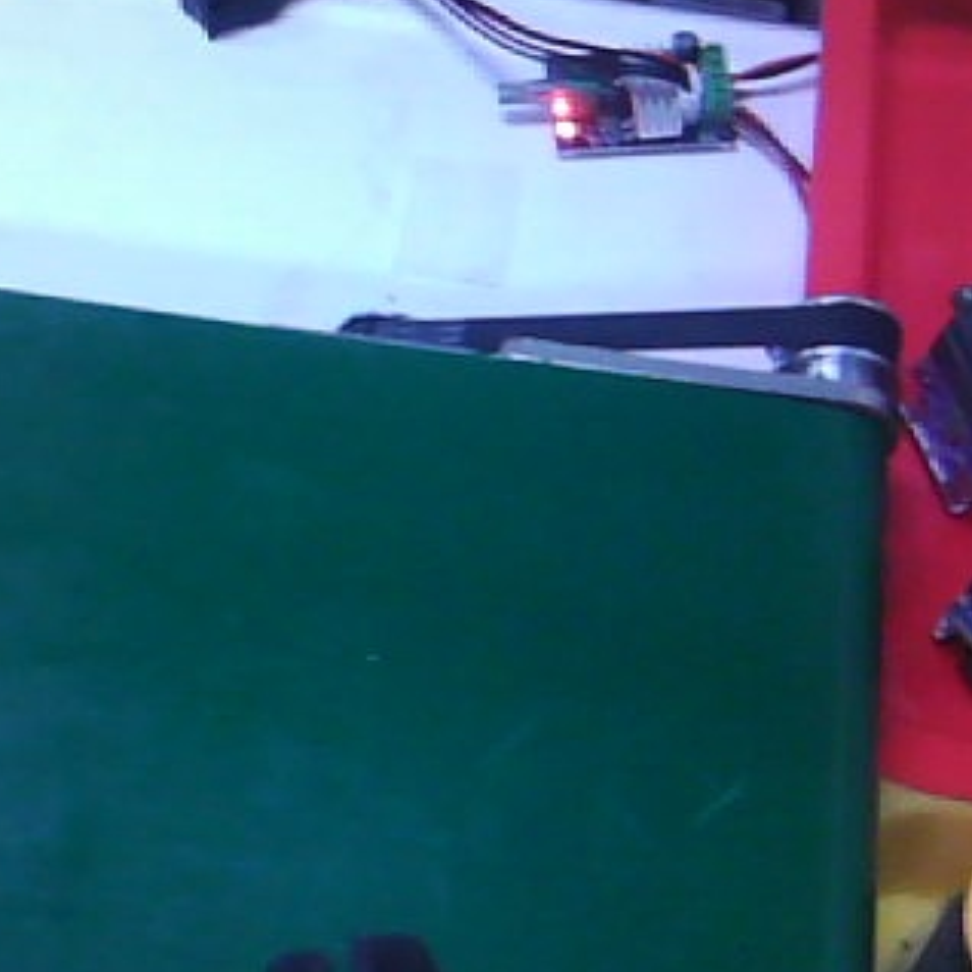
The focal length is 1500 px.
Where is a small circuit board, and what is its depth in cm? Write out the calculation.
Location: (664, 102)
Endpoints: (503, 107), (731, 89)
Size in pixels = sqrt((731 - 503)**2 + (107 - 89)**2) = 229 px
Real size ~ 6.2 cm
Depth = focal length * real size / size in pixels = 1500 * 6.2 / 229 = 40.6 cm
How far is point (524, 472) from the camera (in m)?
0.292
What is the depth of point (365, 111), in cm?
42.5
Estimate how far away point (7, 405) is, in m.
0.299
